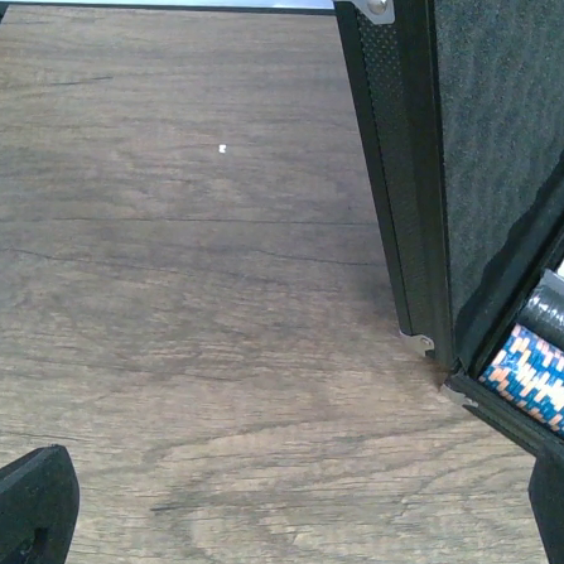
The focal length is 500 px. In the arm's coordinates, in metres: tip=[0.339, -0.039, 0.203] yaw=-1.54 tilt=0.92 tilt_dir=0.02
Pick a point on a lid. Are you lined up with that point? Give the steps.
Lid: at (536, 82)
Going straight down, the gripper lands at: (300, 526)
Gap right in the picture ≈ 0.120 m
Gap up in the picture ≈ 0.196 m
Picture right, in the arm's axes = (cos(yaw), sin(yaw)) = (cos(-1.54), sin(-1.54)) = (0.031, -1.000)
Picture up, in the arm's axes = (-sin(yaw), cos(yaw)) = (1.000, 0.031)
Move = gap right · picture right + gap up · picture up = 0.120 · (0.031, -1.000) + 0.196 · (1.000, 0.031) = (0.200, -0.114) m
New position = tip + move = (0.339, -0.039) + (0.200, -0.114) = (0.539, -0.153) m
Distance to move = √(0.200² + (-0.114)²) = 0.230 m
Lined up (within 0.02 m)? 0.230 ≥ 0.02, so no
